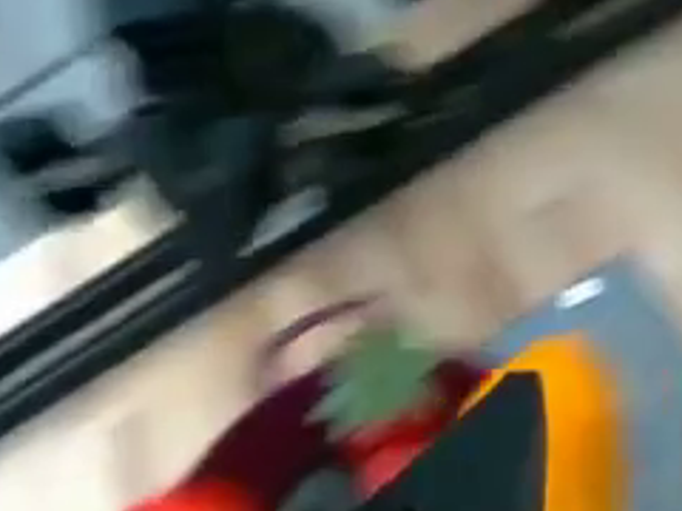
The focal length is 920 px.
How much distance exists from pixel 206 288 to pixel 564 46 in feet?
0.99

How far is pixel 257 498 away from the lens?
0.959ft

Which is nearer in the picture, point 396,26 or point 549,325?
point 549,325

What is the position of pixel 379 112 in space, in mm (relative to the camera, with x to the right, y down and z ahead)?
(20, -68, 439)

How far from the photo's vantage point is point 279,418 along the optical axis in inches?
12.47

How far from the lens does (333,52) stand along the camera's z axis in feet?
1.45

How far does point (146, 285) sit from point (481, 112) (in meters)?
0.27

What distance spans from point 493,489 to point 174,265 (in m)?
0.64

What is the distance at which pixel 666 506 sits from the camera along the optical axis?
0.993ft

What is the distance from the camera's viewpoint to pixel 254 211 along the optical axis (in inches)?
17.12

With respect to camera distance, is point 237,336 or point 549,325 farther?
point 237,336

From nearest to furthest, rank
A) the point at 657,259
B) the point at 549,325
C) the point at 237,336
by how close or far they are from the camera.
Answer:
the point at 549,325
the point at 657,259
the point at 237,336

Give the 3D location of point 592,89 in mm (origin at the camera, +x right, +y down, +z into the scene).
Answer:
(175, -116, 623)

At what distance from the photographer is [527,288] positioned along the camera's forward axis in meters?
0.55

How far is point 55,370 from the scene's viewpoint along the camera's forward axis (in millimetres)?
694

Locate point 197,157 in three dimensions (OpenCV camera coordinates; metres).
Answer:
(-0.061, -0.044, 0.430)

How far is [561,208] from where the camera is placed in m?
0.57

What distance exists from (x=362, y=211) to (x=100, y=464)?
23.8cm

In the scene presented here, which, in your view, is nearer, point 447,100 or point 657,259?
point 657,259

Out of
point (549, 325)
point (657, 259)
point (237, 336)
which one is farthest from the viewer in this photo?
point (237, 336)

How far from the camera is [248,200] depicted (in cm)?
43.0

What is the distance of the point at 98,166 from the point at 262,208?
78 millimetres

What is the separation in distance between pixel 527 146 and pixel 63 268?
0.37 meters
